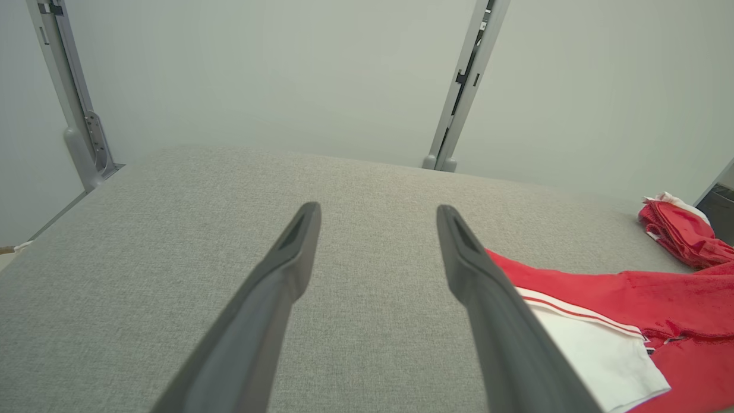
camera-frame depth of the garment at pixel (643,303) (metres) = 0.322
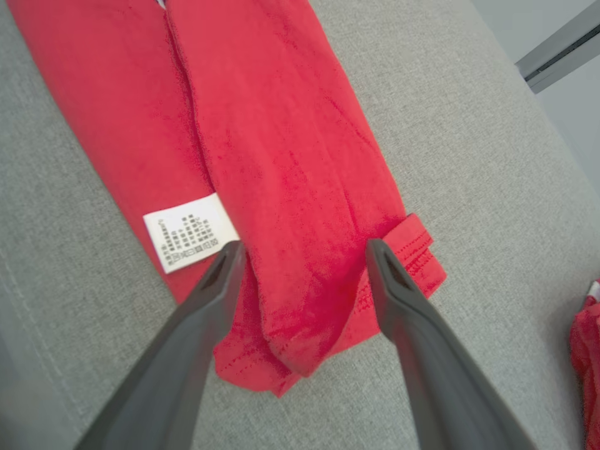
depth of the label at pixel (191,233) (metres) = 0.125
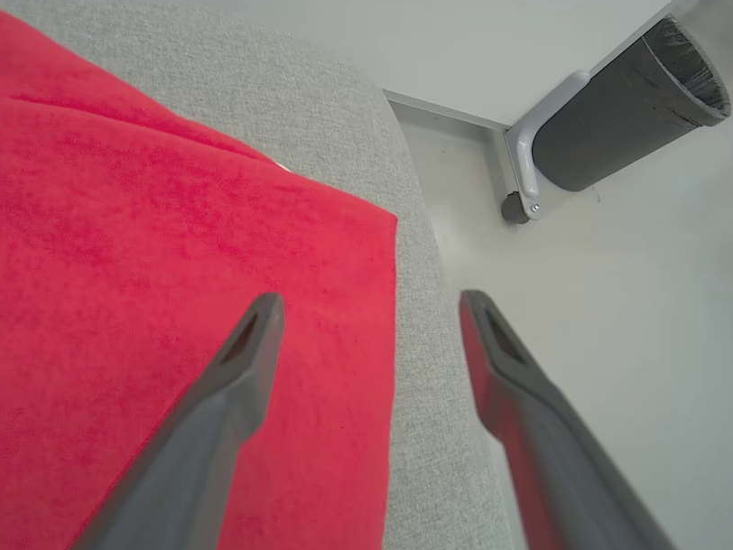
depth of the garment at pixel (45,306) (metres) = 0.127
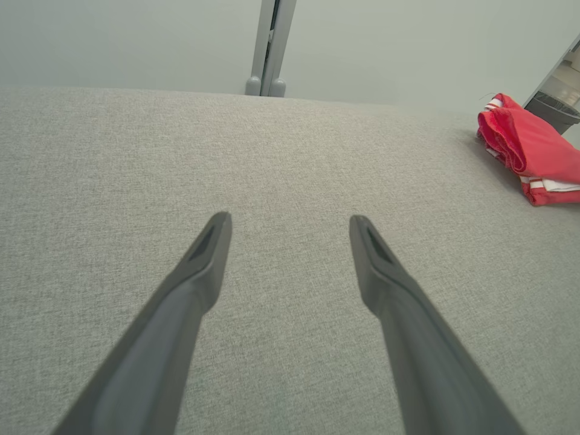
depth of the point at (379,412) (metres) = 0.189
